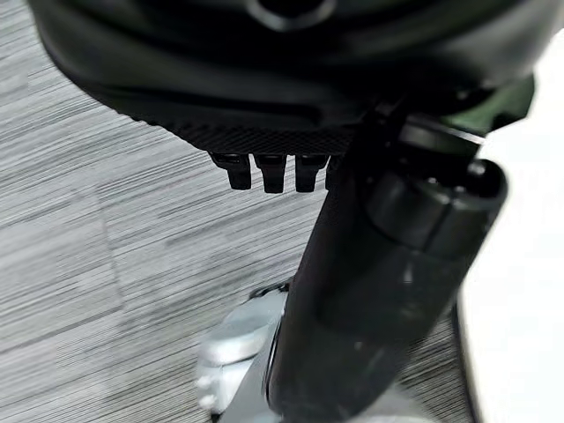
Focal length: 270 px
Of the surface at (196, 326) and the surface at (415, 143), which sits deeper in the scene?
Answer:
The surface at (196, 326).
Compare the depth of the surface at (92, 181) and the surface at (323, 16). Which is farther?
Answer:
The surface at (92, 181).
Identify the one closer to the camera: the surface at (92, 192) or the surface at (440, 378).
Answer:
The surface at (440, 378).
